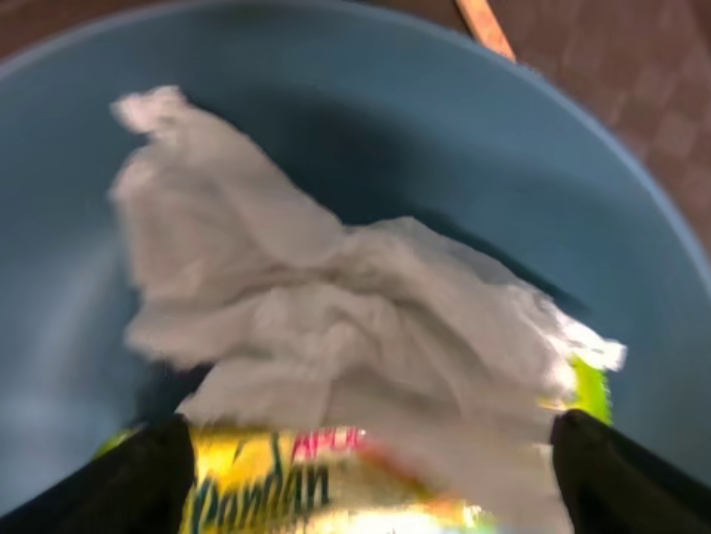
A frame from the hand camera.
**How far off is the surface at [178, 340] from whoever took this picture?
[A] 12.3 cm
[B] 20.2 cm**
A

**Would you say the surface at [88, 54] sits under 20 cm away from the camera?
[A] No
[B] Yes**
B

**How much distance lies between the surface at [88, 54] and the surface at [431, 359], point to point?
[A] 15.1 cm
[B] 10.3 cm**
B

